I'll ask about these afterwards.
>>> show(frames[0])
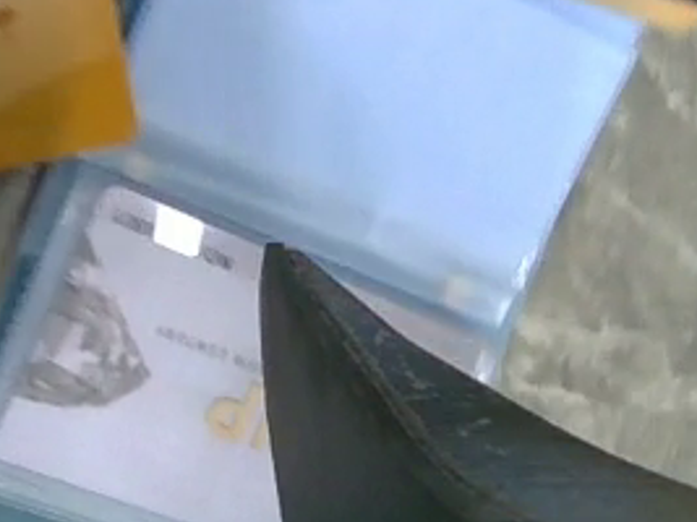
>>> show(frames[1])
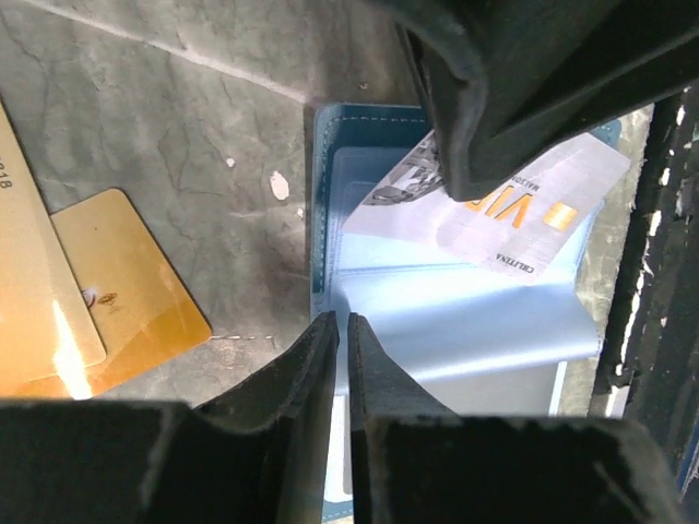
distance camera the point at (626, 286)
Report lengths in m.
0.193m

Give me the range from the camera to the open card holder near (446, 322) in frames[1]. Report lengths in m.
0.164m

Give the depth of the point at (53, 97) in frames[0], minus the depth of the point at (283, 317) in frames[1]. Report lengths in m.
0.038m

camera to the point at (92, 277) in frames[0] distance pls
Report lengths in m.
0.202m

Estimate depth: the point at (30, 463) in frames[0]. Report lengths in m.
0.206m

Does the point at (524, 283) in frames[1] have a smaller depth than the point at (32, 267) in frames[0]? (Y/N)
Y

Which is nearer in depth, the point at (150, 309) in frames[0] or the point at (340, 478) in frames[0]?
The point at (340, 478) in frames[0]

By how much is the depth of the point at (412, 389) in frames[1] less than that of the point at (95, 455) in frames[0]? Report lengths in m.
0.125m

